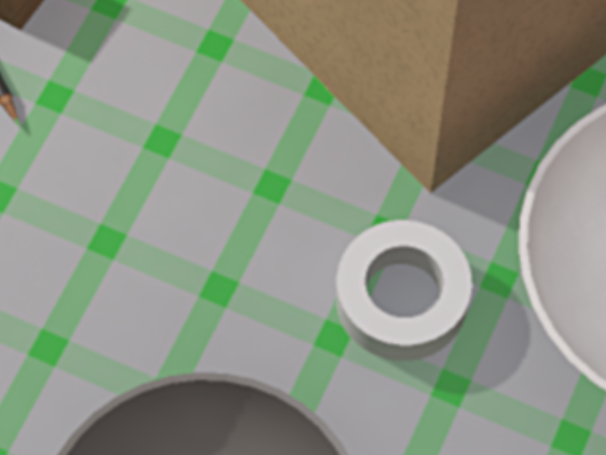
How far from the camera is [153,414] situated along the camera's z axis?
2.283 ft

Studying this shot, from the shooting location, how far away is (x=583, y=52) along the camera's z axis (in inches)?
29.85

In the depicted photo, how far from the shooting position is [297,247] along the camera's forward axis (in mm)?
745

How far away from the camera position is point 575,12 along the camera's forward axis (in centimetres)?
71.3

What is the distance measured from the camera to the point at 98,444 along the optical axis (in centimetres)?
68.9
